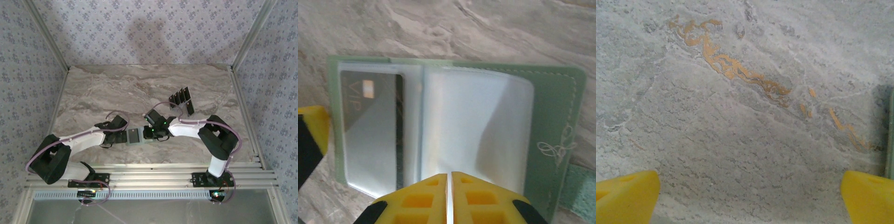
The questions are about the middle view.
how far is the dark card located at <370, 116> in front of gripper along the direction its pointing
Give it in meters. About 0.051 m.
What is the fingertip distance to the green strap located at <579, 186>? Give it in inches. Looks like 2.3 in.
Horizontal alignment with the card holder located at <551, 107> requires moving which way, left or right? Right, judging by the image.
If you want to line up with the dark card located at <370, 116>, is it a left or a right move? Left, judging by the image.
